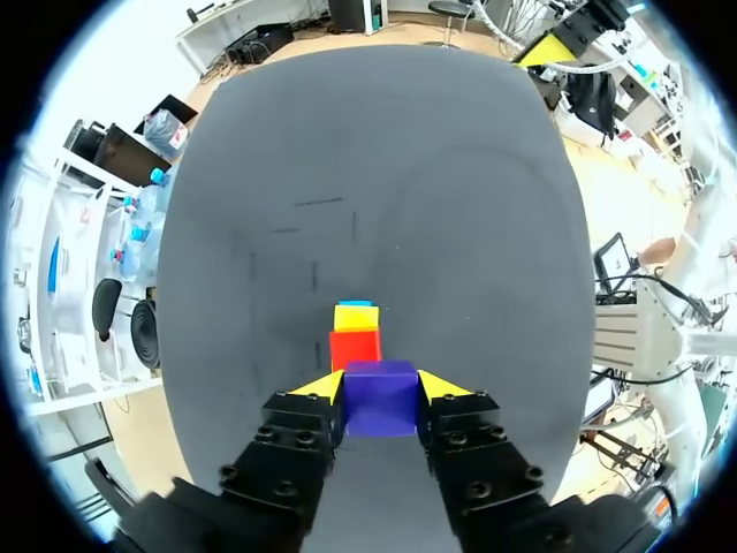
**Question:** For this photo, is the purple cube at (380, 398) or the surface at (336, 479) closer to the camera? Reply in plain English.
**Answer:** Looks like the purple cube at (380, 398).

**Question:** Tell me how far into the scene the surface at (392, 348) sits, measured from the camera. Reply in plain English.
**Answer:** I'd estimate 10.0 in.

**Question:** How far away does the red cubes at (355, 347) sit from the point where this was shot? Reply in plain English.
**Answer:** I'd say 5.5 in.

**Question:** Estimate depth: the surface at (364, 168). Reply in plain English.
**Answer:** It's about 10.9 in away.

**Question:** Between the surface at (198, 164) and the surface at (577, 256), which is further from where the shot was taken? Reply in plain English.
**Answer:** The surface at (198, 164) is farther.

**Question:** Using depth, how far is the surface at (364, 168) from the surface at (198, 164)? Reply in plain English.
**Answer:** Close to 11.9 in.

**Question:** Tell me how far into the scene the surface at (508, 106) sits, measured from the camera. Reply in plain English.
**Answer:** Close to 11.2 in.

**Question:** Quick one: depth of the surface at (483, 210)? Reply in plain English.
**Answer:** Close to 10.5 in.

